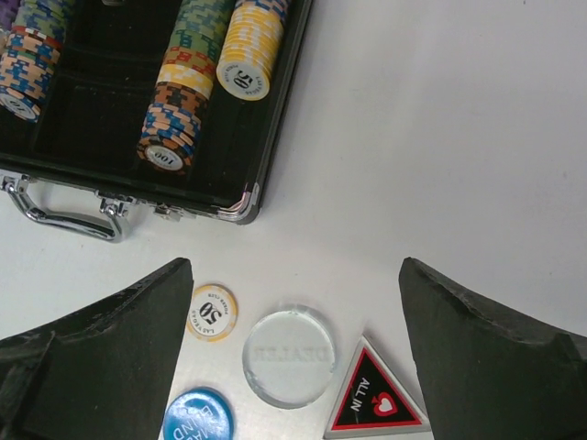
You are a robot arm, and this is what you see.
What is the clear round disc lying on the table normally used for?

Marking the dealer in poker.

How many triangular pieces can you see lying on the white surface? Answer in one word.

One

Please identify which of the metal handle seen at x=66, y=221 and the spot seen at x=503, y=137 is nearest the camera.

The spot seen at x=503, y=137

Distance, the spot at x=407, y=18 to the metal handle seen at x=66, y=221, in cm? Roughly is fine.

About 31 centimeters

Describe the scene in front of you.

An open case with a black interior and a metal handle sits on a white surface, holding rows of colourful poker chips. Nearer to you, a loose yellow and white chip, a blue disc, a clear disc and a triangular marker with a red heart lie on the surface. The dark fingers of your gripper are visible at the lower left and lower right.

